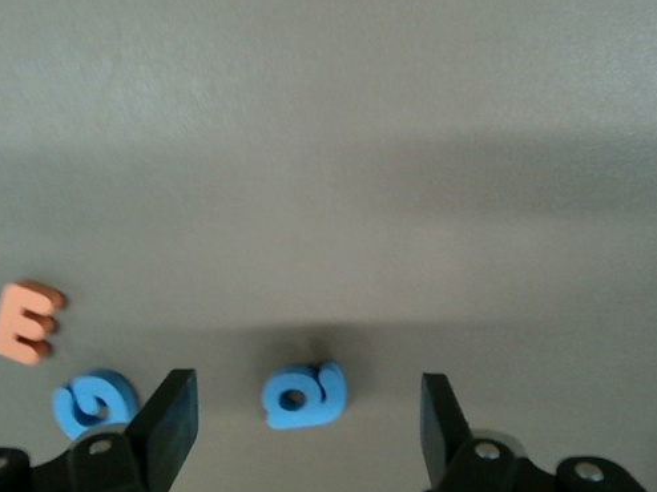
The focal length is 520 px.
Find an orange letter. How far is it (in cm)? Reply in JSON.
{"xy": [24, 321], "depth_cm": 20.7}
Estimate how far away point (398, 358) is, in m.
0.21
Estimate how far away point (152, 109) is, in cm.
19.8
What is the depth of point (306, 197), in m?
0.20
